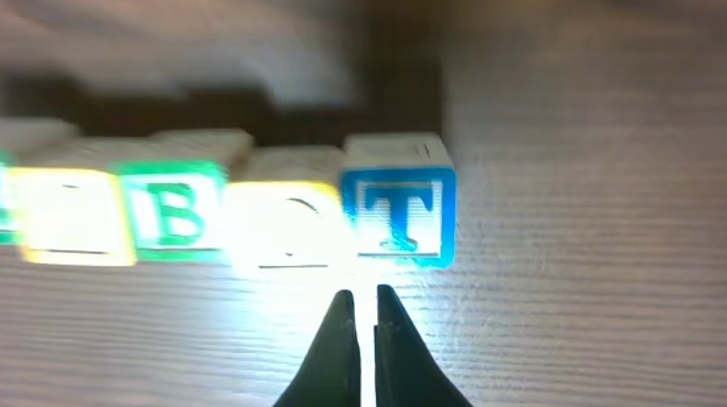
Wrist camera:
Estimate depth: the block at pixel (x=400, y=181). (in mm)
=> 107
Hey, how wide's the yellow-faced cube at pixel (x=71, y=224)? (in mm)
=> 32
Width of the green cube at pixel (x=170, y=190) please. (in mm)
=> 25
The yellow-faced cube at pixel (x=71, y=224) and the green cube at pixel (x=170, y=190): distance? (in mm)
=> 32
